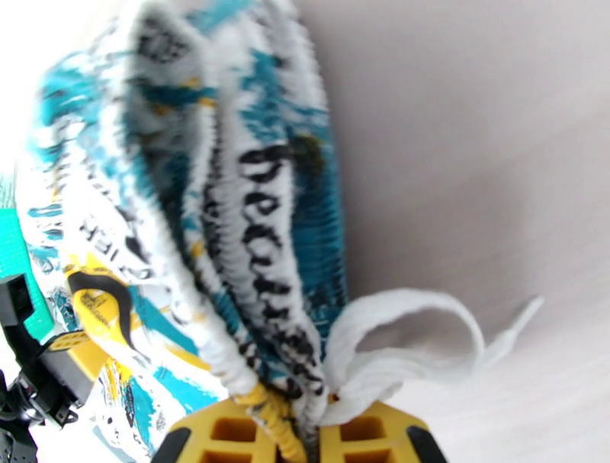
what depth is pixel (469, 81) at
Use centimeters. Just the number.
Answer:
6.5
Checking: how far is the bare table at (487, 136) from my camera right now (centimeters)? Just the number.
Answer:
6.7
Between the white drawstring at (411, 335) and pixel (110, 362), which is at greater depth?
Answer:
pixel (110, 362)
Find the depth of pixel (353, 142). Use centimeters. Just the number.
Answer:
8.7
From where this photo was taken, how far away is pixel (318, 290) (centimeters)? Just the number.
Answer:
8.3
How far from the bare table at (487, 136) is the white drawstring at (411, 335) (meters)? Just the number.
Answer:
0.063
